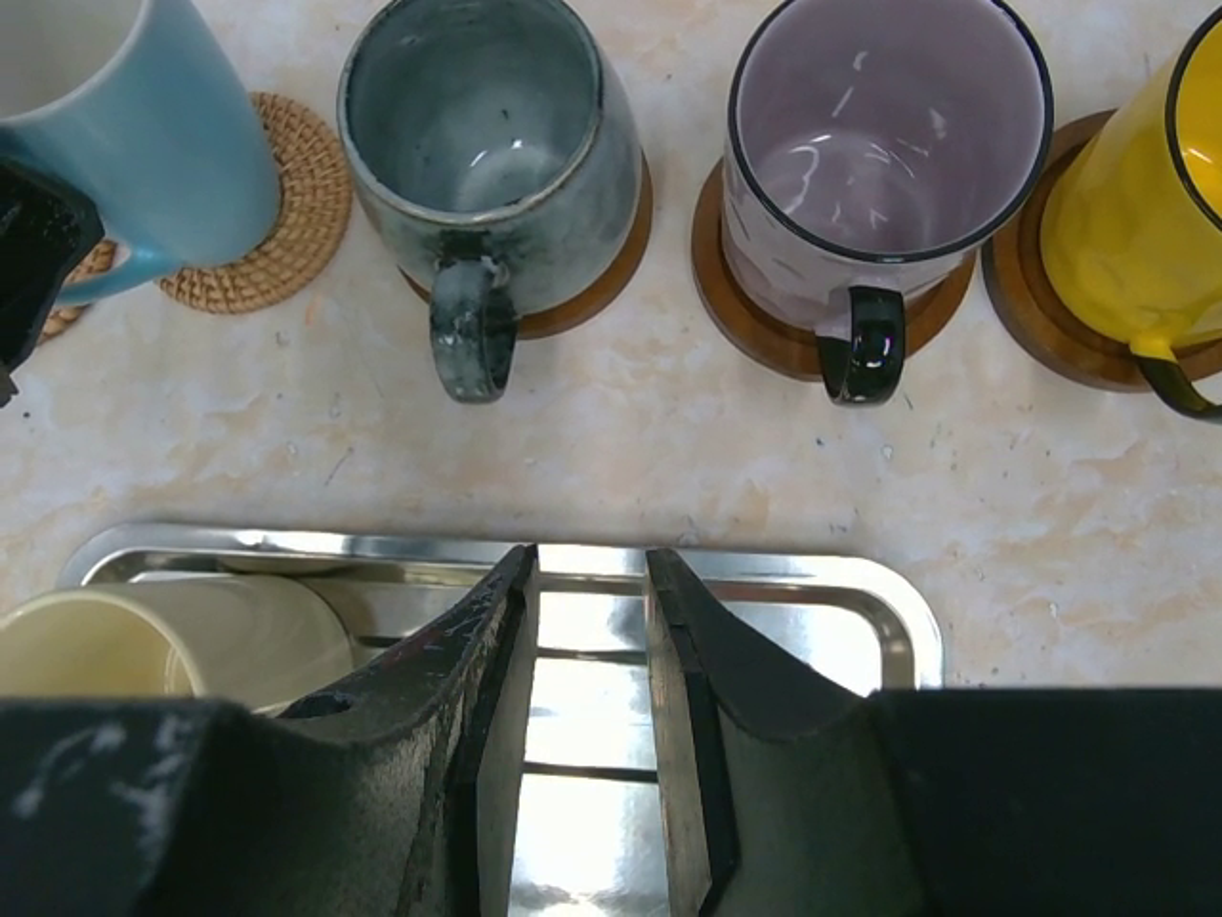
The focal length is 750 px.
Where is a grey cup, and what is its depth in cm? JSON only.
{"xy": [489, 132], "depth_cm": 29.1}
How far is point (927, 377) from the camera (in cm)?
29.1
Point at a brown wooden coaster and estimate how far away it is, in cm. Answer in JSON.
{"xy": [1028, 306], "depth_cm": 28.0}
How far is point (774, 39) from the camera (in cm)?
21.5
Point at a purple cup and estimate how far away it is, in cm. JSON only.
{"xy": [892, 119], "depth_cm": 26.5}
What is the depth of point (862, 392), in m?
0.217
